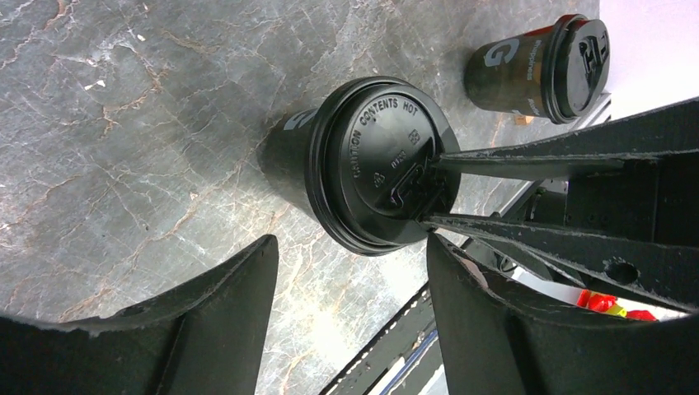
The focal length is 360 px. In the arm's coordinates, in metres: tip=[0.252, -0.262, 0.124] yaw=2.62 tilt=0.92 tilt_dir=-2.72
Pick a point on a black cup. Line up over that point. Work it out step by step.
Black cup: at (537, 73)
Where the gripper would land: (326, 233)
Gap right in the image ~ 0.216 m
Gap up in the image ~ 0.092 m
Image right, in the arm's axes = (cos(yaw), sin(yaw)) = (cos(2.62), sin(2.62)) = (-0.867, 0.498)
Image up, in the arm's axes = (-sin(yaw), cos(yaw)) = (-0.498, -0.867)
Move = gap right * image right + gap up * image up = 0.216 * (-0.867, 0.498) + 0.092 * (-0.498, -0.867) = (-0.233, 0.028) m
Goal = tip + move = (0.252, -0.262) + (-0.233, 0.028) = (0.019, -0.234) m
Distance to move = sqrt((-0.233)**2 + 0.028**2) = 0.235 m
Lined up already (within 0.02 m)? 0.235 >= 0.02, so no
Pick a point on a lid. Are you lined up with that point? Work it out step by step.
Lid: at (581, 73)
Where the gripper would land: (326, 233)
Gap right in the image ~ 0.257 m
Gap up in the image ~ 0.093 m
Image right, in the arm's axes = (cos(yaw), sin(yaw)) = (cos(2.62), sin(2.62)) = (-0.867, 0.498)
Image up, in the arm's axes = (-sin(yaw), cos(yaw)) = (-0.498, -0.867)
Move = gap right * image right + gap up * image up = 0.257 * (-0.867, 0.498) + 0.093 * (-0.498, -0.867) = (-0.269, 0.047) m
Goal = tip + move = (0.252, -0.262) + (-0.269, 0.047) = (-0.017, -0.215) m
Distance to move = sqrt((-0.269)**2 + 0.047**2) = 0.273 m
Lined up (within 0.02 m)? 0.273 >= 0.02, so no
